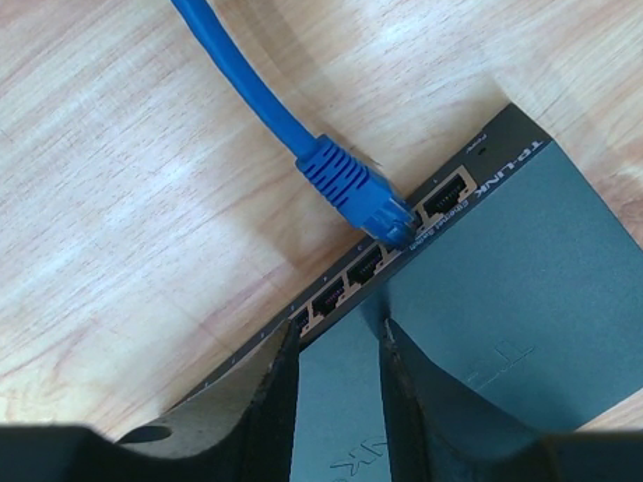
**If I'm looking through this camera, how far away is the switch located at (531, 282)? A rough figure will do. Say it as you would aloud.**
one hundred forty-three millimetres

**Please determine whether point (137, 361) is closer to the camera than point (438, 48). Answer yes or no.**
no

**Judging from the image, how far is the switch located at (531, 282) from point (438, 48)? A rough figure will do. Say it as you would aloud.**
sixty-six millimetres

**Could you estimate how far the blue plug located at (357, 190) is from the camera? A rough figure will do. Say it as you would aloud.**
one hundred thirty-four millimetres

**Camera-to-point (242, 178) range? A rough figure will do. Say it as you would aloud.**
one hundred forty-seven millimetres

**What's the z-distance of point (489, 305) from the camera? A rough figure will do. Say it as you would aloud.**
one hundred forty-six millimetres

